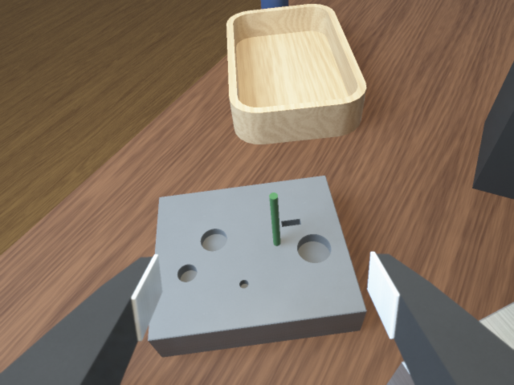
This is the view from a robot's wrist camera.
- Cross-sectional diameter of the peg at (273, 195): 5 millimeters
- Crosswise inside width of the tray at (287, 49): 112 millimeters
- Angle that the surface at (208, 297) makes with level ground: 0 degrees
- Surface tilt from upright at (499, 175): 0 degrees
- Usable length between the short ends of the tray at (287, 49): 186 millimeters
